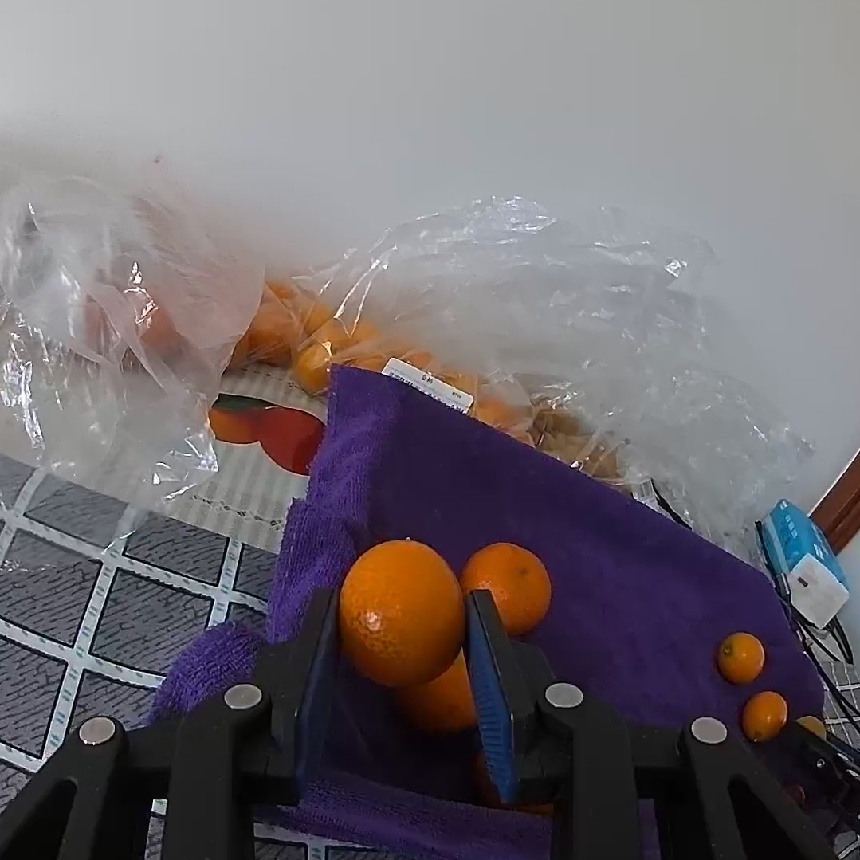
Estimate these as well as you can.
(1) Find the true width of the round orange located at (402, 595).
(A) 2.8 cm (B) 5.4 cm
Solution: A
(2) I need to know which is nearer the camera, the purple towel or the round orange located at (402, 595).
(A) the round orange (B) the purple towel
Solution: A
(3) Compute the norm of the vector from the purple towel located at (645, 602) to the dull orange fruit located at (738, 657).
(A) 16.0 cm (B) 35.0 cm (C) 3.4 cm (D) 7.3 cm
Solution: D
